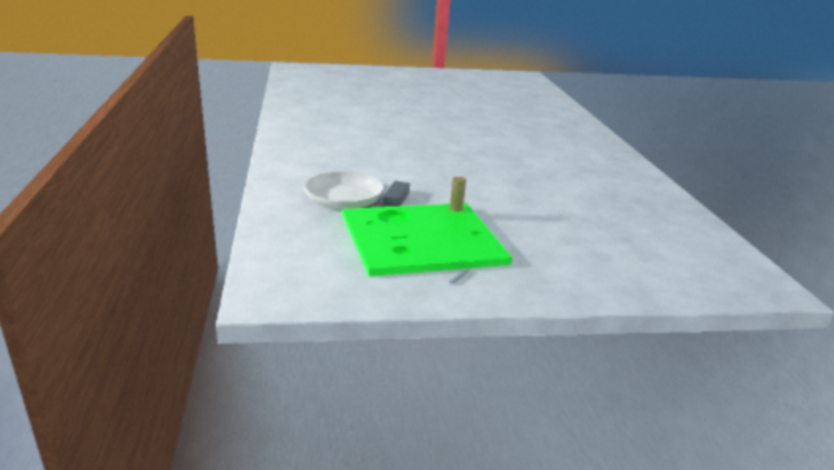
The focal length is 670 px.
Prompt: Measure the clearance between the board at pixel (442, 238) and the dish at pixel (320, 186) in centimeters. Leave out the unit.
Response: 1.0

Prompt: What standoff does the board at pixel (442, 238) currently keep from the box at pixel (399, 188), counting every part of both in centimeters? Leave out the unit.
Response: 1.7

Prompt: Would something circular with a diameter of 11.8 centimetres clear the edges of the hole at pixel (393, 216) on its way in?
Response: No

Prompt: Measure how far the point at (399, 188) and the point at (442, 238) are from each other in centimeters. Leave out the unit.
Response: 19.1

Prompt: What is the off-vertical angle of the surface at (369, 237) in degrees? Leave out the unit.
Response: 90

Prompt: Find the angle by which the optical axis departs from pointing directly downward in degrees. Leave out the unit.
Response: 64

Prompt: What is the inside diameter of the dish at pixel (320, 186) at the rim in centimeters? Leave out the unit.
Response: 13.5

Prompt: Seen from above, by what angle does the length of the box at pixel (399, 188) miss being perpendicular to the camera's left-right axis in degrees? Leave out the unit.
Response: 11

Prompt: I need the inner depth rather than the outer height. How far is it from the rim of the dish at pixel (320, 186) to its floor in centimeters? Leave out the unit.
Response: 2.0

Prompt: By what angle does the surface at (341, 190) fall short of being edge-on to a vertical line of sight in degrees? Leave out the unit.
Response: 88

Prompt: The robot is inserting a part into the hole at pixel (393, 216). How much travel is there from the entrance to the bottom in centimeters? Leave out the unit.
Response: 0.9

